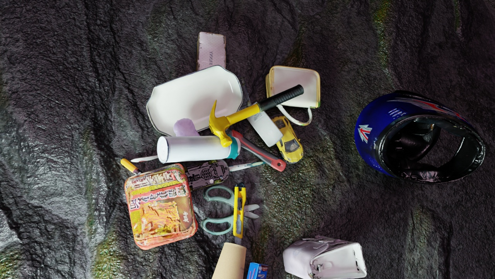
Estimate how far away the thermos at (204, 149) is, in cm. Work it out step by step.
Opposite edges: (156, 149), (240, 147)
True size parallel to the image plane ≈ 22.2 cm
Size in pixels = sqrt((240 - 156)^2 + (149 - 147)^2) = 84 px
Focal length ≈ 350 px
Depth = focal length * true size / size in pixels = 350 * 22.2 / 84 = 92.5 cm
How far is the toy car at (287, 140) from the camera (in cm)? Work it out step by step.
Opposite edges: (274, 117), (298, 161)
True size parallel to the image plane ≈ 14.9 cm
Size in pixels = sqrt((298 - 274)^2 + (161 - 117)^2) = 50 px
Depth = focal length * true size / size in pixels = 350 * 14.9 / 50 = 104.3 cm
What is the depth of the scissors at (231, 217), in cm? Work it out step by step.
Opposite edges: (205, 218), (257, 218)
True size parallel to the image plane ≈ 14.6 cm
Size in pixels = 257 - 205 = 52 px
Depth = focal length * true size / size in pixels = 350 * 14.6 / 52 = 98.3 cm
